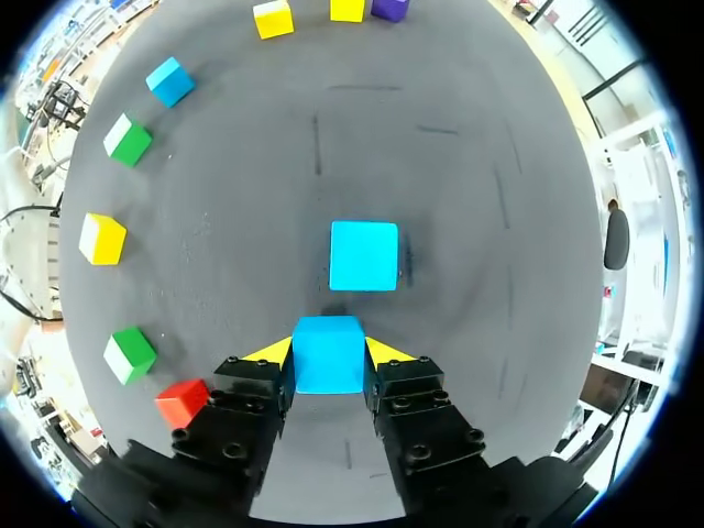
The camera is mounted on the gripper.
Comparing point 531,287 and the blue cube @ 328,359, the more distant object is point 531,287.
In the real scene, the blue cube @ 328,359 and point 227,143 are separated by 141 mm, point to point.
Point 227,143 has a depth from the camera of 128 mm.
The camera is separated from point 417,344 by 127 mm.
The estimated depth of point 312,173 from the camera is 129 mm.
